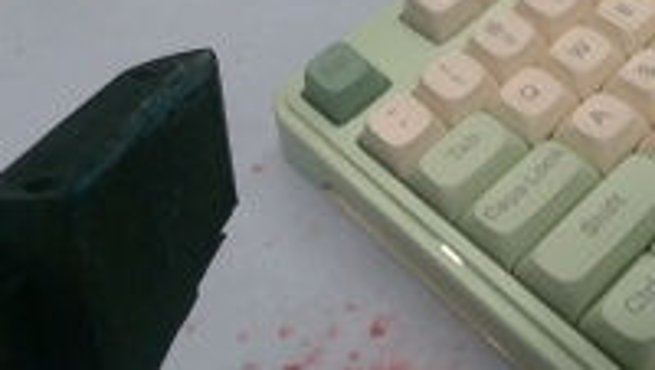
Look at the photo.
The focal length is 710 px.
Input: Need depth of point column 37, row 34 from the camera.
Output: ~34.2 cm
Input: Please report the distance between the lens and the keyboard at column 617, row 237.
Output: ~14.4 cm
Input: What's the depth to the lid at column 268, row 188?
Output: Not in this picture
